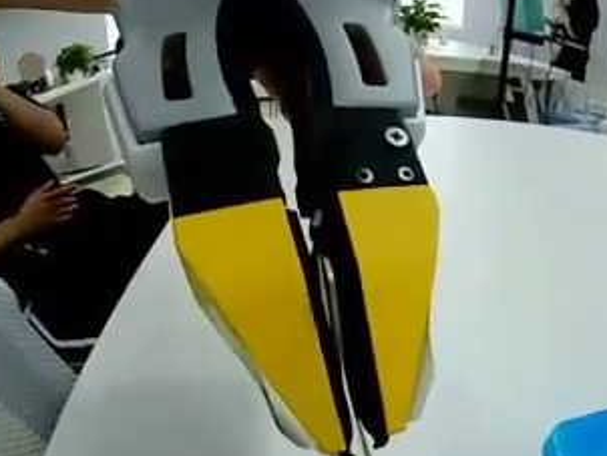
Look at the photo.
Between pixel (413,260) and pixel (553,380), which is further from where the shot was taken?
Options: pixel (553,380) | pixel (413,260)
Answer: pixel (553,380)
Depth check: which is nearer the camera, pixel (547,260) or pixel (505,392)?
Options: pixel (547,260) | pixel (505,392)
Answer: pixel (505,392)
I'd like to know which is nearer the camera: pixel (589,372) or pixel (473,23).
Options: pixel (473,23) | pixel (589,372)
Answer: pixel (589,372)
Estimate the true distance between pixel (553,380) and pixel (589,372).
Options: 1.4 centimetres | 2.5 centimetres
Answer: 2.5 centimetres
